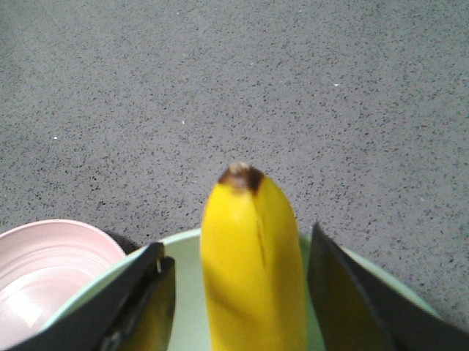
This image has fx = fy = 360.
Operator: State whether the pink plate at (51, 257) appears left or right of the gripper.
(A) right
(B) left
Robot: B
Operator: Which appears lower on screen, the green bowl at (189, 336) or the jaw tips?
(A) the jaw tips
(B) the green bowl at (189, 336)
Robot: B
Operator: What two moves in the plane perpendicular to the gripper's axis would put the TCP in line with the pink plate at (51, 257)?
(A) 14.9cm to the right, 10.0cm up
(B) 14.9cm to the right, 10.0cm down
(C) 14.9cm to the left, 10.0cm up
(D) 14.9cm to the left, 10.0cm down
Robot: D
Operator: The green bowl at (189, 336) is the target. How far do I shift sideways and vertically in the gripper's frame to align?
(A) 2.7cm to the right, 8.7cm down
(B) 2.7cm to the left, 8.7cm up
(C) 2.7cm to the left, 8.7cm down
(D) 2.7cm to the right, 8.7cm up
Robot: C
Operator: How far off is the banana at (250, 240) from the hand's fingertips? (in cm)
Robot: 1.2cm.
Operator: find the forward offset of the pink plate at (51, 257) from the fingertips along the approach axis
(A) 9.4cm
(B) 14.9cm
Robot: B
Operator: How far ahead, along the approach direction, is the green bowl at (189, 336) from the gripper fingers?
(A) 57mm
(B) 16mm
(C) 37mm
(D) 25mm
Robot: A
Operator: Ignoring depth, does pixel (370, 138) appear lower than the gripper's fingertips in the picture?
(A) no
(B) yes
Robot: A
